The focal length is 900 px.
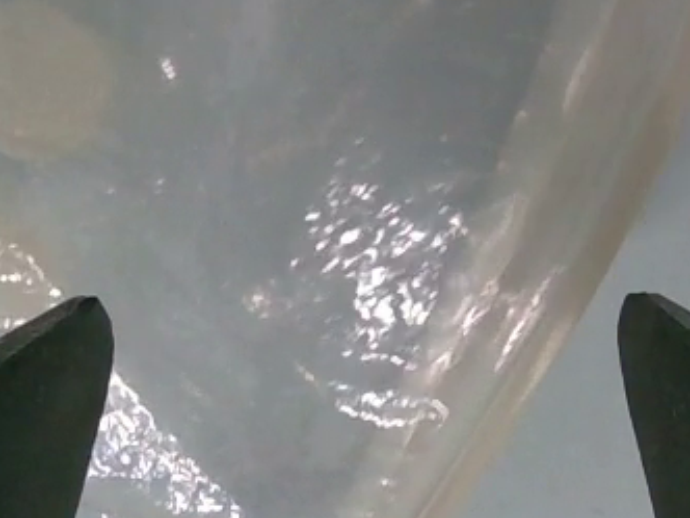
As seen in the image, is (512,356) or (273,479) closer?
(512,356)

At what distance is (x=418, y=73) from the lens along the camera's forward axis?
0.506 feet

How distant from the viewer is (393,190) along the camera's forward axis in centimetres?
16.8

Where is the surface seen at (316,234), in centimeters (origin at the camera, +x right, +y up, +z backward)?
(-0.5, 0.5, -17.9)

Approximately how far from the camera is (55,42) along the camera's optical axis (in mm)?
174

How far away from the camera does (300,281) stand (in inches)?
7.33

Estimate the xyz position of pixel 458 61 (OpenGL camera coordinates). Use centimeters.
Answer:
(1.9, 3.4, -15.1)

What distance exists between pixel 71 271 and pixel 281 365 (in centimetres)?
5.2

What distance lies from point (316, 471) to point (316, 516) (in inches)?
0.62

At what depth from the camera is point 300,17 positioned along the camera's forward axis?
6.14 inches

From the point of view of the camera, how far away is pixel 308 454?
0.212 metres

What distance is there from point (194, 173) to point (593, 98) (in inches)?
3.13

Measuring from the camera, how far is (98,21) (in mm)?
169

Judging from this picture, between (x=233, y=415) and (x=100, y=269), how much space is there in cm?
4.6

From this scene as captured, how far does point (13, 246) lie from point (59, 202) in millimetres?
20

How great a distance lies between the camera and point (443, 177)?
16.4 centimetres

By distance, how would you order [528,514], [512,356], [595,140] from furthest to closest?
[528,514] > [512,356] > [595,140]

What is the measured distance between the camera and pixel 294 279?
0.186 m

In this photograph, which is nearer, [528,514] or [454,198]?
[454,198]

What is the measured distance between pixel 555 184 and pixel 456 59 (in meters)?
0.028

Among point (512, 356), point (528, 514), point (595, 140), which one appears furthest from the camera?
point (528, 514)

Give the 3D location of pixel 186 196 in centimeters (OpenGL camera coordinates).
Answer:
(-3.2, 1.3, -18.4)

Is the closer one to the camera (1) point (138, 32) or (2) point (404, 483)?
(1) point (138, 32)
